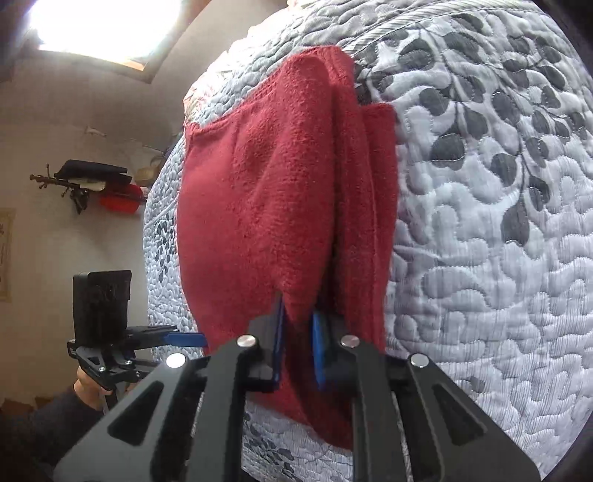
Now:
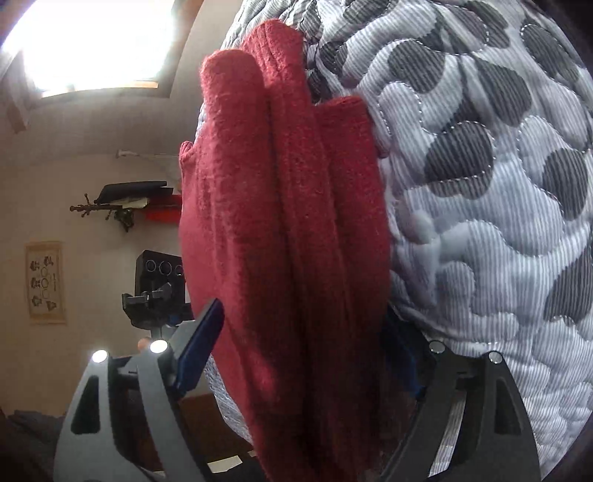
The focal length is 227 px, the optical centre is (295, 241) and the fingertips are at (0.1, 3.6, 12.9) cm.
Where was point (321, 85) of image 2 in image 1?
[364, 95]
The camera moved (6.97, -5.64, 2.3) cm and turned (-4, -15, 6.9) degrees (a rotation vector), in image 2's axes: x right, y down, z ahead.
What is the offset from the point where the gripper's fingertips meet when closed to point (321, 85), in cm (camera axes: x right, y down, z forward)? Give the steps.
Match in image 1: (364, 95)
Lens distortion: too large to triangulate
Depth ~ 11.3 cm
Right of the camera ~ 1.6 cm
Down from the camera ~ -9.4 cm
Offset = (right, down, depth) - fingertips = (1.6, -9.4, 11.3) - (0.1, 3.6, 12.9) = (1.5, -13.0, -1.6) cm
Would the fingertips close on that exact spot? no
